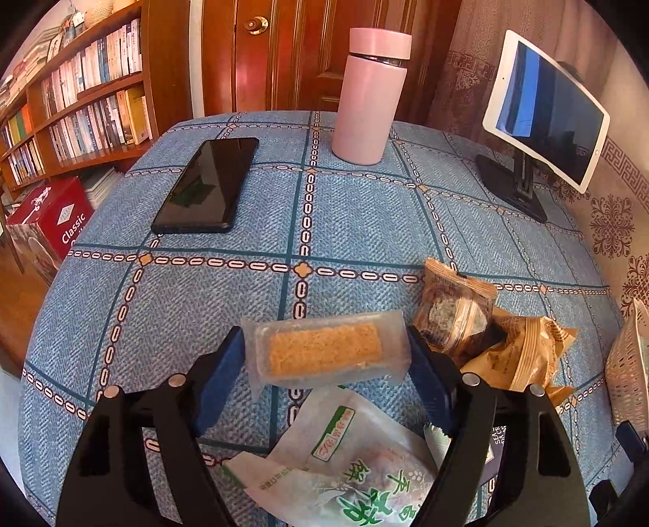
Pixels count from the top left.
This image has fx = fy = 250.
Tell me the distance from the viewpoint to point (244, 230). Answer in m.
That's 0.19 m.

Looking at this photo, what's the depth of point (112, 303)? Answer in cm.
13 cm from the camera.

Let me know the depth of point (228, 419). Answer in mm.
About 107 mm.

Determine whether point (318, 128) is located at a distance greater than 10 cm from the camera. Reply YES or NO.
YES

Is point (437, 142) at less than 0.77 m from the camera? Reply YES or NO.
YES

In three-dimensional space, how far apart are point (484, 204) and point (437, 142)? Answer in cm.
Around 17 cm.

